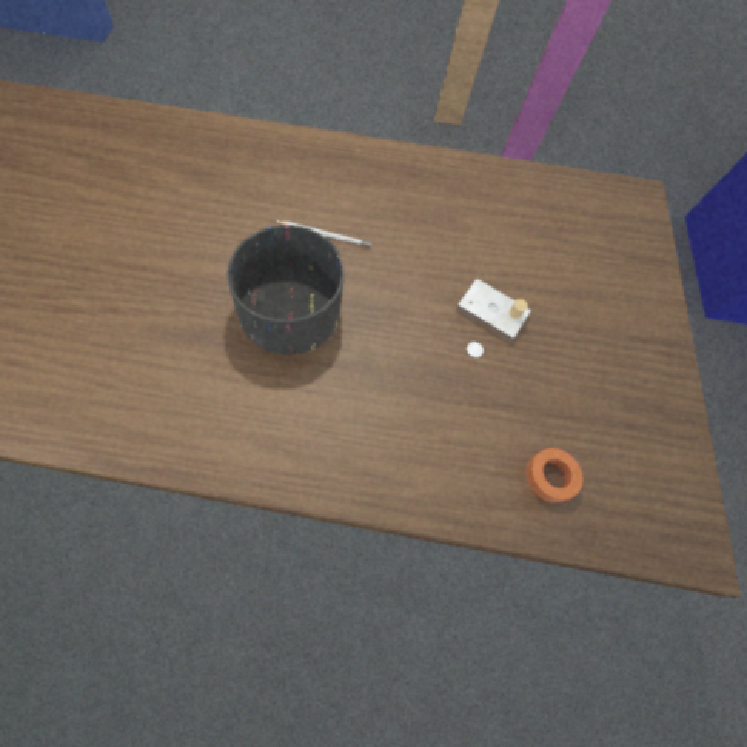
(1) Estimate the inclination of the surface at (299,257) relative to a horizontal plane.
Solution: 88 deg.
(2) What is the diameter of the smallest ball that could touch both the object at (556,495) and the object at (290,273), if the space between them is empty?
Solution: 27.5 cm.
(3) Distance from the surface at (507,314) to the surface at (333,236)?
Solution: 25.8 cm.
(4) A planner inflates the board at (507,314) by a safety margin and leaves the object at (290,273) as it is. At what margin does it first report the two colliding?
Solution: 15.3 cm.
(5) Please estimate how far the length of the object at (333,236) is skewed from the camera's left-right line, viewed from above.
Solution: 14 deg.
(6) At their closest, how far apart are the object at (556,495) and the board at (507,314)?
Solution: 14.1 cm.
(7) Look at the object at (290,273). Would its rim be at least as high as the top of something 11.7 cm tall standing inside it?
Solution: No.
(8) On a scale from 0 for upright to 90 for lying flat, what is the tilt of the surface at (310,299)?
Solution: 90 deg.
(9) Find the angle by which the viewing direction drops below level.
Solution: 66 deg.
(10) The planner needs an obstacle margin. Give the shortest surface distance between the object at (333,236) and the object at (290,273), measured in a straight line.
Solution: 6.0 cm.
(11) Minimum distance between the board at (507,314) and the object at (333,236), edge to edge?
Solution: 14.7 cm.
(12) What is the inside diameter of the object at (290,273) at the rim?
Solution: 12.8 cm.
